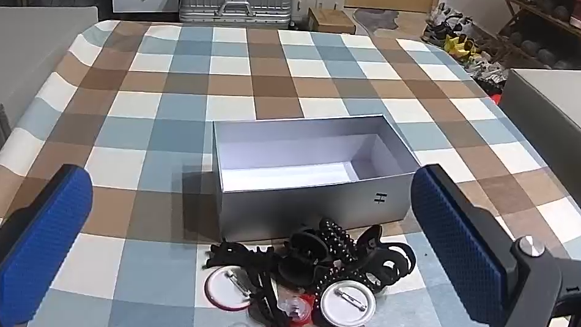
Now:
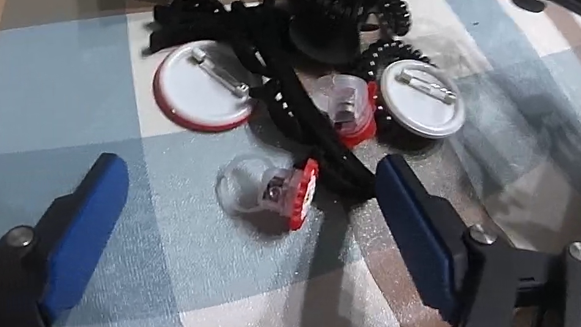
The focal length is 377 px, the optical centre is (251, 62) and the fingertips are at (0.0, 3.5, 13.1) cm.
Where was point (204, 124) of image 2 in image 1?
[226, 306]
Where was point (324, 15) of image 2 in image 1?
[297, 261]
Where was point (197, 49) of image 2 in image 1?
[229, 270]
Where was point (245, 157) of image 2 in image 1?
[240, 323]
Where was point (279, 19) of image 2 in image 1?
[273, 261]
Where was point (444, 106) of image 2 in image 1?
[358, 311]
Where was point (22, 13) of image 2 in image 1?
[139, 231]
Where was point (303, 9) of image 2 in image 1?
[287, 257]
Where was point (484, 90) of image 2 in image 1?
[396, 301]
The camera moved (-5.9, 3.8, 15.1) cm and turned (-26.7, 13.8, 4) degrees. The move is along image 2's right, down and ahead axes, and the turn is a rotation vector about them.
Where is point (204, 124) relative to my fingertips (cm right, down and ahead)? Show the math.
Match in image 1: (226, 306)
Lens distortion: significant, but it mostly cancels in the depth
Without the rotation = (226, 306) rotated by (26.7, -13.8, -4) degrees = (151, 111)
Shift in x = 151 − 204 = -53 px
Pixels from centre = 151 − 251 = -100 px
Depth = (focal length × move right − pixels from centre × move ahead) / shift = (377 × (-5.9) − (-100) × 15.1) / (-53) = (-2224.3 − (-1510)) / (-53) = -714.3 / (-53) = 13.5 cm
Right of the camera = (x − centre x) × depth / focal length = (204 − 251) × 13.5 / 377 = -1.7 cm
Down from the camera = (y − centre y) × depth / focal length = (124 − 62) × 13.5 / 377 = 2.2 cm
Offset = (right, down, depth) − fingertips = (-1.7, 2.2, 13.5) − (0.0, 3.5, 13.1) = (-1.7, -1.3, 0.4) cm
Between the fingers? maybe
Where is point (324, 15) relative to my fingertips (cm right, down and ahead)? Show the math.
Match in image 1: (297, 261)
Lens distortion: significant, but it mostly cancels in the depth
Without the rotation = (297, 261) rotated by (26.7, -13.8, -4) degrees = (211, 68)
Shift in x = 211 − 324 = -113 px
Pixels from centre = 211 − 251 = -40 px
Depth = (focal length × move right − pixels from centre × move ahead) / shift = (377 × (-5.9) − (-40) × 15.1) / (-113) = (-2224.3 − (-604)) / (-113) = -1620.3 / (-113) = 14.3 cm
Right of the camera = (x − centre x) × depth / focal length = (324 − 251) × 14.3 / 377 = 2.8 cm
Down from the camera = (y − centre y) × depth / focal length = (15 − 62) × 14.3 / 377 = -1.8 cm
Offset = (right, down, depth) − fingertips = (2.8, -1.8, 14.3) − (0.0, 3.5, 13.1) = (2.8, -5.3, 1.2) cm
Between the fingers? no
